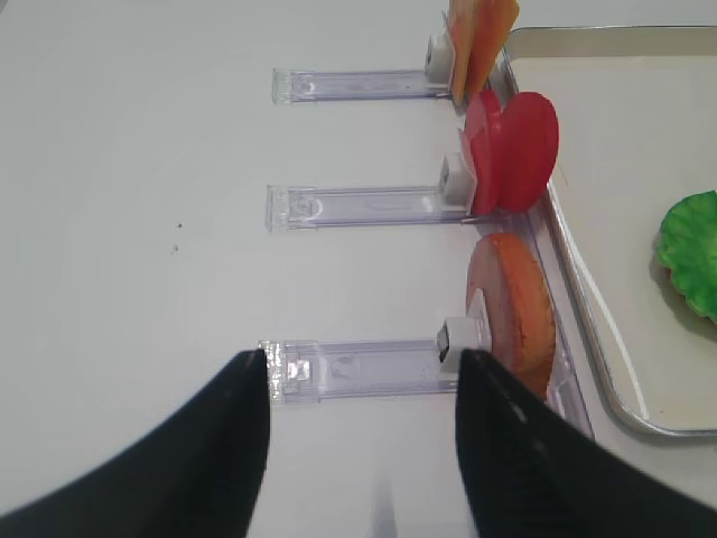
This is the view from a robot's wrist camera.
> Need the slice @ (504,268)'s length. [centimeters]
7.8 centimeters.
> the depth at the slice @ (504,268) in centimeters?
25.8 centimeters.
